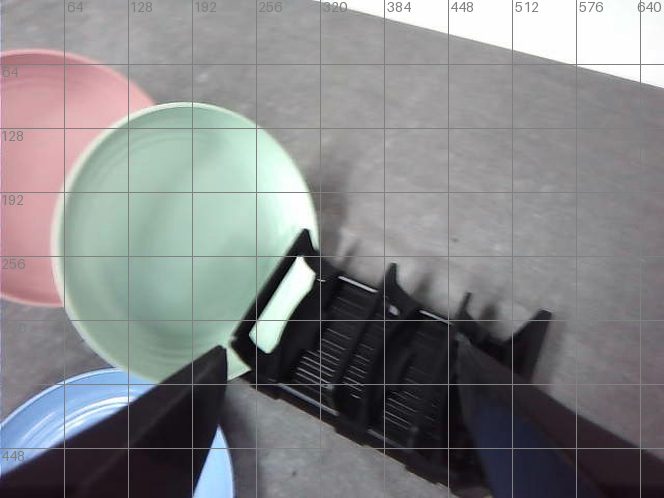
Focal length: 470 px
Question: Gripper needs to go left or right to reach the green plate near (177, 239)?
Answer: left

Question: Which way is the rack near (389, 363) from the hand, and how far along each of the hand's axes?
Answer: right: 3.7 centimeters, down: 14.2 centimeters, forward: 20.0 centimeters

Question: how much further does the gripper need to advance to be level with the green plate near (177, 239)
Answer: 22.3 centimeters

